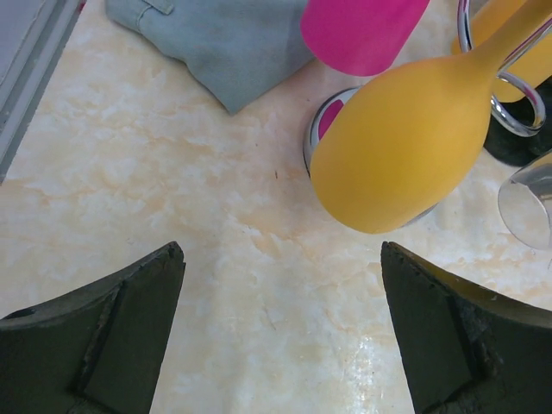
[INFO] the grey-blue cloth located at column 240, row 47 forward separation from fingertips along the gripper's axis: 23 cm
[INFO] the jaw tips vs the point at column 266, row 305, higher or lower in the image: Higher
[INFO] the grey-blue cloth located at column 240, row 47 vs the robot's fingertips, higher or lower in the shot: Higher
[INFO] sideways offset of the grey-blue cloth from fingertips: Left by 4 cm
